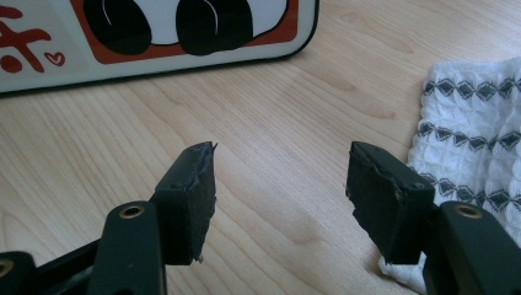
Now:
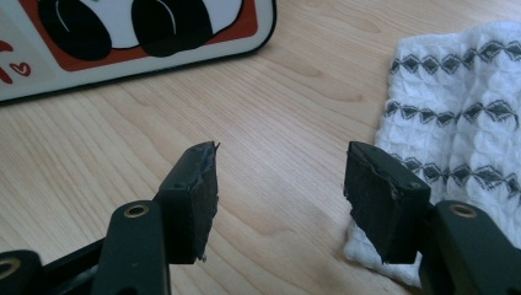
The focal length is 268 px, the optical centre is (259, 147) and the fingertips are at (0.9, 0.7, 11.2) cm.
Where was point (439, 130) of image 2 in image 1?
[471, 154]
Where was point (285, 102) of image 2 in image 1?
[319, 113]
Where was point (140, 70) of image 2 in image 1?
[175, 67]
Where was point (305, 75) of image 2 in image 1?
[338, 88]
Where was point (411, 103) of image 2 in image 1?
[444, 126]
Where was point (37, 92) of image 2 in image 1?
[68, 83]
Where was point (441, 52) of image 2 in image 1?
[477, 79]
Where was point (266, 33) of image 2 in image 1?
[303, 40]
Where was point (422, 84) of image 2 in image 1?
[455, 107]
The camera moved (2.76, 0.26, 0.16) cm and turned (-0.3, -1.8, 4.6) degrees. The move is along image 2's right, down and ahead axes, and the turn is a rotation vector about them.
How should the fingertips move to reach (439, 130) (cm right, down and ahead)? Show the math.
Match in image 1: (471, 154)
Lens distortion: small
With the camera's turn undone = (471, 154) rotated by (0.3, 1.8, -4.6) degrees = (485, 135)
Disparity in x = 485 − 439 = 46 px
Pixels from centre = 485 − 259 = 226 px
Depth = (focal length × move right − pixels from centre × move ahead) / disparity = (268 × 2.76 − 226 × 0.16) / 46 = (739.68 − 36.16) / 46 = 703.52 / 46 = 15.3 cm
Right of the camera = (x − centre x) × depth / focal length = (439 − 259) × 15.3 / 268 = 10.3 cm
Down from the camera = (y − centre y) × depth / focal length = (130 − 147) × 15.3 / 268 = -1.0 cm
From the fingertips = (right, down, depth) − fingertips = (10.3, -1.0, 15.3) − (0.9, 0.7, 11.2) = (9.4, -1.7, 4.1) cm
Between the fingers? no
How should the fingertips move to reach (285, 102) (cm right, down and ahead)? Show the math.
Match in image 1: (319, 113)
Lens distortion: small
With the camera's turn undone = (319, 113) rotated by (0.3, 1.8, -4.6) degrees = (325, 106)
Disparity in x = 325 − 285 = 40 px
Pixels from centre = 325 − 259 = 66 px
Depth = (focal length × move right − pixels from centre × move ahead) / disparity = (268 × 2.76 − 66 × 0.16) / 40 = (739.68 − 10.56) / 40 = 729.12 / 40 = 18.2 cm
Right of the camera = (x − centre x) × depth / focal length = (285 − 259) × 18.2 / 268 = 1.8 cm
Down from the camera = (y − centre y) × depth / focal length = (102 − 147) × 18.2 / 268 = -3.1 cm
From the fingertips = (right, down, depth) − fingertips = (1.8, -3.1, 18.2) − (0.9, 0.7, 11.2) = (0.9, -3.8, 7.0) cm
Between the fingers? no
